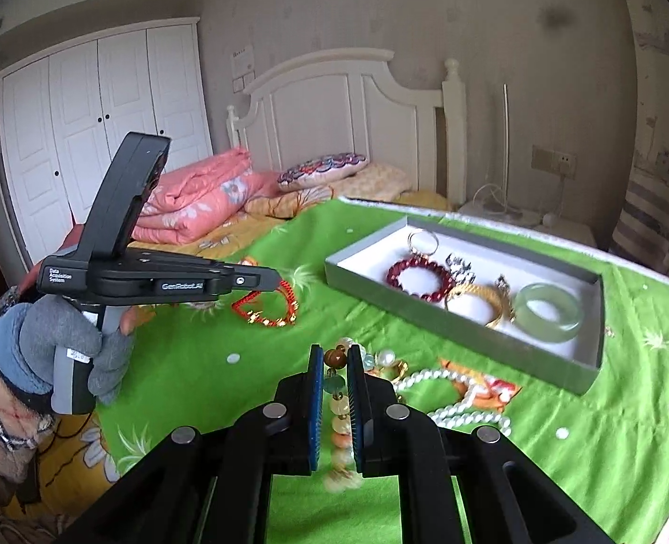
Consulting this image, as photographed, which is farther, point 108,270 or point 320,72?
point 320,72

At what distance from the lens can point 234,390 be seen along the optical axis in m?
0.214

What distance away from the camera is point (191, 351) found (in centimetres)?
25.8

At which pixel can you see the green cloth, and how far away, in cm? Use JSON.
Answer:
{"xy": [189, 387], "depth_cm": 21.6}

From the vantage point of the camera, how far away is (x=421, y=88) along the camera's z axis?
0.966m

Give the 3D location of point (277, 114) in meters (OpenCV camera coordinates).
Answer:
(-0.317, -0.893, 1.459)

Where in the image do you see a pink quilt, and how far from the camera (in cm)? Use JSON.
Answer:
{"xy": [198, 193], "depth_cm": 103.2}

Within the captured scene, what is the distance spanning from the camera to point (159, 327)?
0.974 ft

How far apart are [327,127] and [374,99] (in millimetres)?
306

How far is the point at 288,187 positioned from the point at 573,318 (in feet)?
3.484

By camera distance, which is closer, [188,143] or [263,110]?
[263,110]

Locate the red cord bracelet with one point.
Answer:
(268, 308)

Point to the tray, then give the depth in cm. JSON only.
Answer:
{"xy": [449, 335], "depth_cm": 23.2}

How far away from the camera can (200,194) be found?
1.035 metres

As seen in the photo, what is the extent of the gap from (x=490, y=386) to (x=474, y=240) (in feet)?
0.721

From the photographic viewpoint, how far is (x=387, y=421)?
0.069 metres

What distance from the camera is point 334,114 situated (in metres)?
1.245

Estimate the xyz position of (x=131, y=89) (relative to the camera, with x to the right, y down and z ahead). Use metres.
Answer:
(-1.473, -1.354, 1.432)

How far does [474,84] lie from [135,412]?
124.8 cm

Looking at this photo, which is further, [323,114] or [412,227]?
[323,114]

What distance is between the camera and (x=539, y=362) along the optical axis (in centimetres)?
17.3
